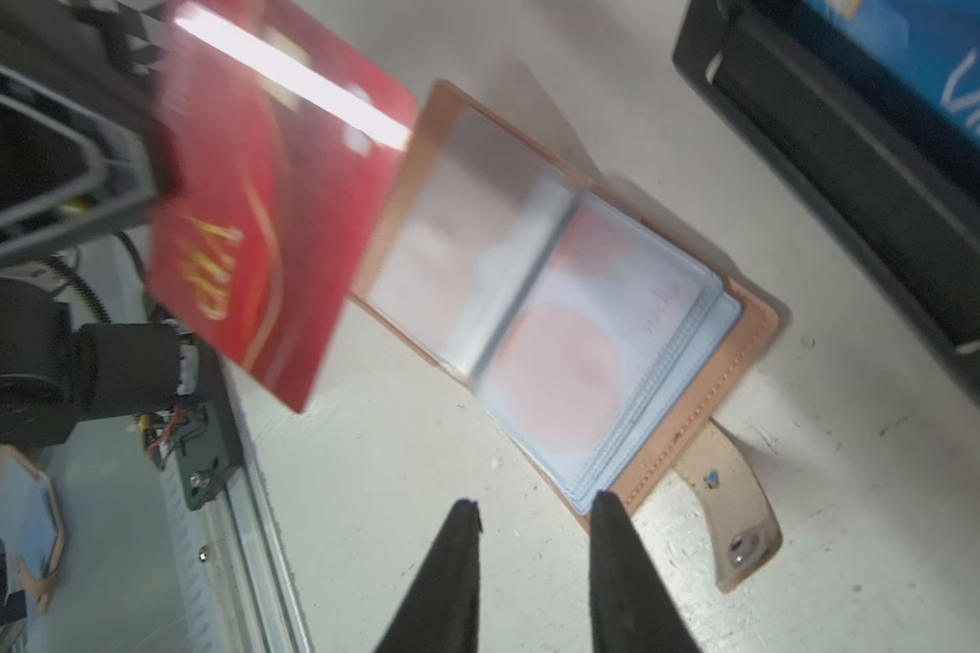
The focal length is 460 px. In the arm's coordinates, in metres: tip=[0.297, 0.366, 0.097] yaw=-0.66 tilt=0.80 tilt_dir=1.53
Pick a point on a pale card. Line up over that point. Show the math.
Pale card: at (568, 375)
Where the gripper would land: (616, 448)
Gap right in the picture: about -0.016 m
Gap up in the picture: about 0.023 m
Picture right, in the arm's axes = (cos(yaw), sin(yaw)) = (cos(-0.66), sin(-0.66)) = (0.790, -0.613)
Picture up, in the arm's axes = (-sin(yaw), cos(yaw)) = (0.613, 0.790)
Move = gap right * picture right + gap up * picture up = -0.016 * (0.790, -0.613) + 0.023 * (0.613, 0.790) = (0.001, 0.028) m
Goal = tip + move = (0.297, 0.366) + (0.001, 0.028) = (0.298, 0.394) m
Distance to move = sqrt(0.001^2 + 0.028^2) = 0.028 m
Lined up to begin with (within 0.02 m)? 0.028 >= 0.02, so no
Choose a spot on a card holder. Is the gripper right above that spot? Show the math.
Card holder: at (756, 333)
Where the gripper would land: (616, 448)
Gap right in the picture: about 0.047 m
Gap up in the picture: about 0.038 m
Picture right, in the arm's axes = (cos(yaw), sin(yaw)) = (cos(-0.66), sin(-0.66)) = (0.790, -0.613)
Picture up, in the arm's axes = (-sin(yaw), cos(yaw)) = (0.613, 0.790)
Move = gap right * picture right + gap up * picture up = 0.047 * (0.790, -0.613) + 0.038 * (0.613, 0.790) = (0.060, 0.001) m
Goal = tip + move = (0.297, 0.366) + (0.060, 0.001) = (0.357, 0.367) m
Distance to move = sqrt(0.060^2 + 0.001^2) = 0.060 m
Lined up (within 0.02 m)? 0.060 >= 0.02, so no
